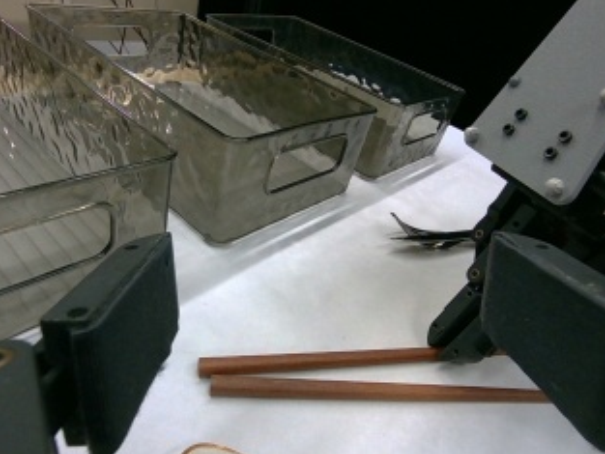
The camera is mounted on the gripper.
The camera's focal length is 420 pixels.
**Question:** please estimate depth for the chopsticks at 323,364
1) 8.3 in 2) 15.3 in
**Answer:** 1

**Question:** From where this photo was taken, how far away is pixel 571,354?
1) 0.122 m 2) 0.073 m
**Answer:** 2

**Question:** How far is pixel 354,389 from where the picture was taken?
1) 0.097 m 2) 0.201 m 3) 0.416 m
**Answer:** 2

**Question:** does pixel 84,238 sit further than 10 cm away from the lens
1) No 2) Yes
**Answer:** 2

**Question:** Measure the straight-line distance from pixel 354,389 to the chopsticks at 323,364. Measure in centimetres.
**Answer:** 1.9 cm

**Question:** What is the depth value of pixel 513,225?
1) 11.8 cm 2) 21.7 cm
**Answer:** 2

